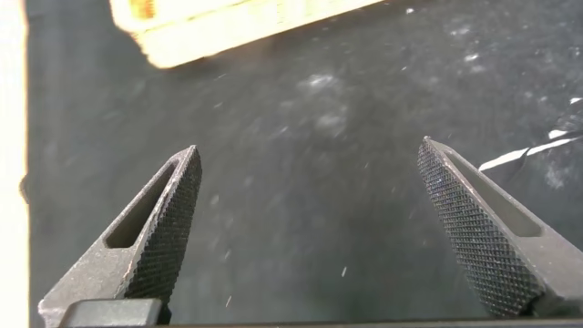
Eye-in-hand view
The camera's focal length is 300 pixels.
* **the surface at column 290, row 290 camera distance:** 274 millimeters.
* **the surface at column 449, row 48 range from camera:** 329 millimeters.
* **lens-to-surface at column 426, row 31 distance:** 338 millimeters.
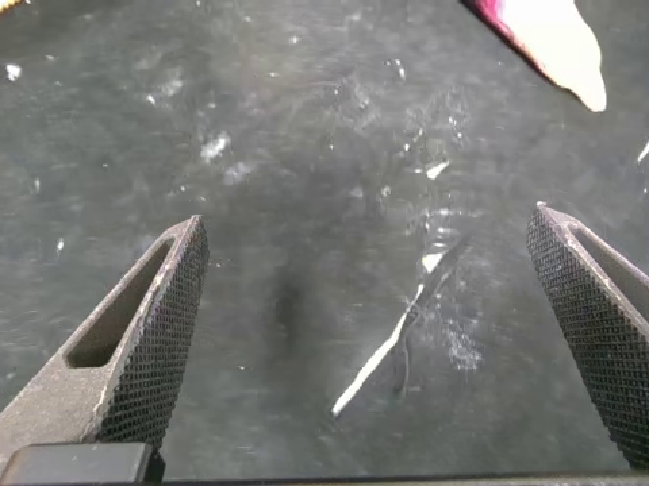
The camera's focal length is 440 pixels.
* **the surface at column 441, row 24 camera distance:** 238 millimeters.
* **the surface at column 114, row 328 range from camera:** 86 millimeters.
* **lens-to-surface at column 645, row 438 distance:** 77 millimeters.
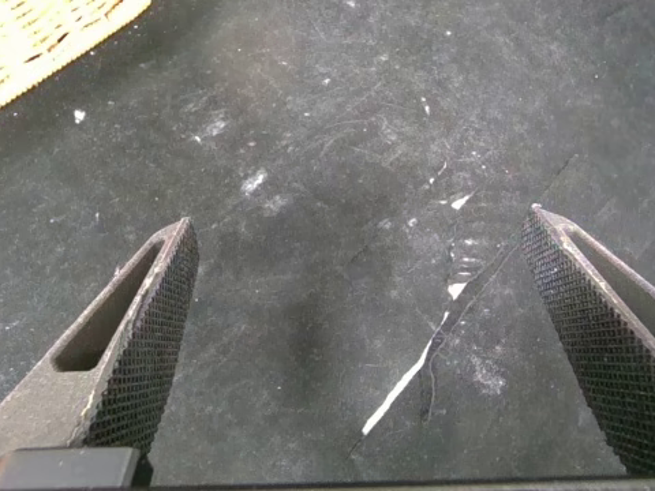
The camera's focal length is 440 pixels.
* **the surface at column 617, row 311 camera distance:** 84 millimeters.
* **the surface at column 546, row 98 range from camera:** 260 millimeters.
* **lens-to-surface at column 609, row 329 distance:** 86 millimeters.
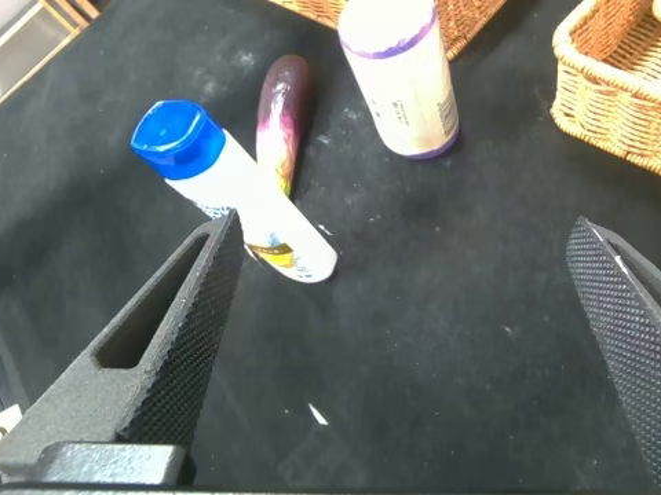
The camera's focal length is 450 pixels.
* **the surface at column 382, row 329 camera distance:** 308 millimeters.
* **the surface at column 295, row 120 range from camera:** 401 millimeters.
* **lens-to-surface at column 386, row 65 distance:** 277 millimeters.
